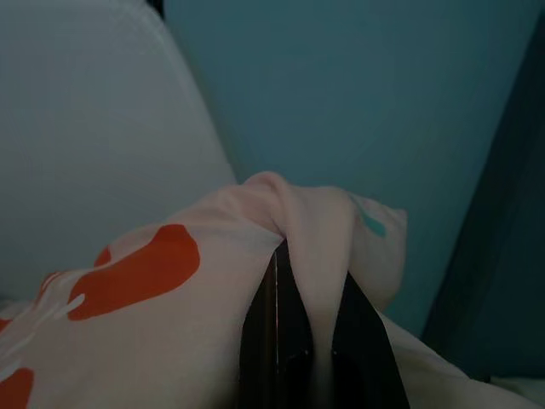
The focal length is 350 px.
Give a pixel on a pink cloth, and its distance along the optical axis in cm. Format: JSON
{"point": [289, 214], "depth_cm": 10}
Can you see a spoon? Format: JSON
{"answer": false}
